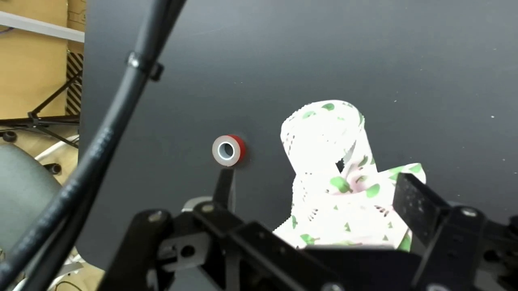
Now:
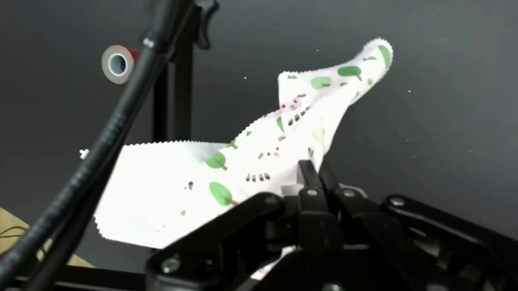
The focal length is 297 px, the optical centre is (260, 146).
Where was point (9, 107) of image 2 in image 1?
[138, 200]
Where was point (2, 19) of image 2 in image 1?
[124, 133]
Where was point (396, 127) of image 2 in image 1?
[489, 149]
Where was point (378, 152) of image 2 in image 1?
[477, 174]
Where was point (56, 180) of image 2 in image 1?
hidden
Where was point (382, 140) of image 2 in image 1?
[478, 163]
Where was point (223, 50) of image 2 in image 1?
hidden
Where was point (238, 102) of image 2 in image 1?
hidden
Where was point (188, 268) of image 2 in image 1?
on the gripper
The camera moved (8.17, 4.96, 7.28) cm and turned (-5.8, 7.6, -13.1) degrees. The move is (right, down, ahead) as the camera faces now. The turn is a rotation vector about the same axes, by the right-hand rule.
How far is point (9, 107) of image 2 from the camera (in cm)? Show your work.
In image 1: (138, 200)
Lens distortion: small
With the camera's turn undone = (138, 200) rotated by (5.8, -7.6, 13.1) degrees = (84, 137)
Parallax in x = 84 - 9 = 75 px
Pixels from centre = 84 - 260 = -176 px
Depth = (focal length × move right - pixels from centre × move ahead) / parallax = (297 × 8.17 - (-176) × 7.28) / 75 = (2426.49 - (-1281.28)) / 75 = 3707.77 / 75 = 49.4 cm
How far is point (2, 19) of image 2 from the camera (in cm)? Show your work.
In image 1: (124, 133)
Lens distortion: small
With the camera's turn undone = (124, 133) rotated by (5.8, -7.6, 13.1) degrees = (82, 63)
Parallax in x = 82 - 2 = 80 px
Pixels from centre = 82 - 260 = -178 px
Depth = (focal length × move right - pixels from centre × move ahead) / parallax = (297 × 8.17 - (-178) × 7.28) / 80 = (2426.49 - (-1295.84)) / 80 = 3722.33 / 80 = 46.5 cm
